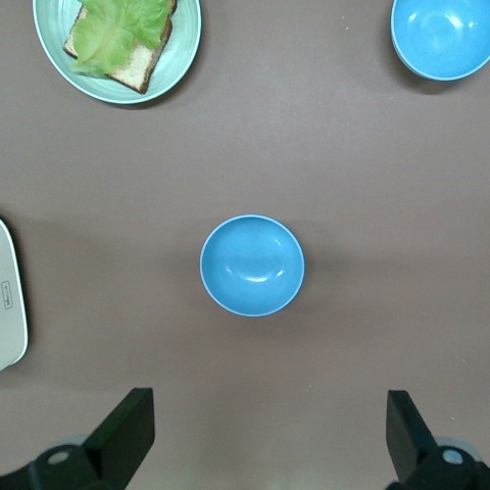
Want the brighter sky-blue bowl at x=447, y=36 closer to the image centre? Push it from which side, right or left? right
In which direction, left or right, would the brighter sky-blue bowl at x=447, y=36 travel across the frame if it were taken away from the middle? right
